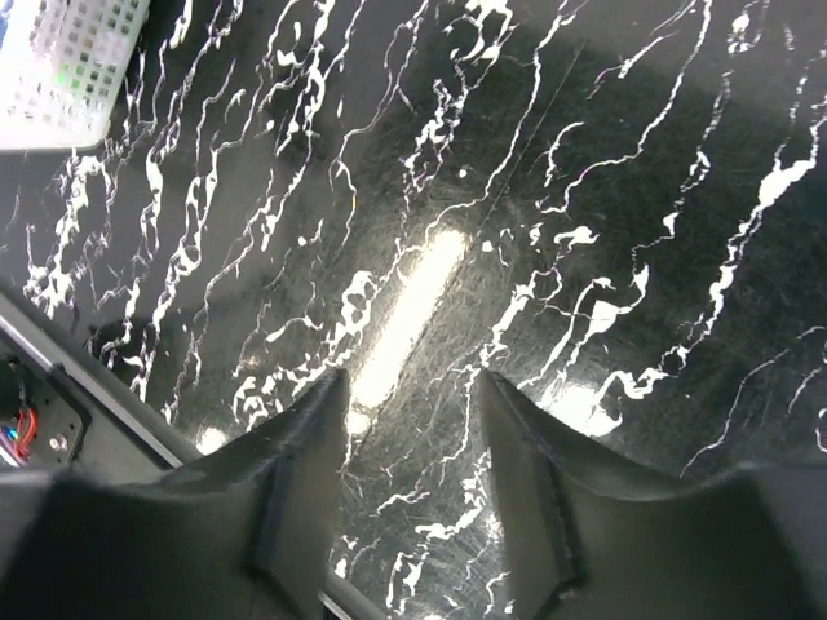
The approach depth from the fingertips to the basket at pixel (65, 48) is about 29.1 centimeters.
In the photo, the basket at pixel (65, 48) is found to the left of the gripper.
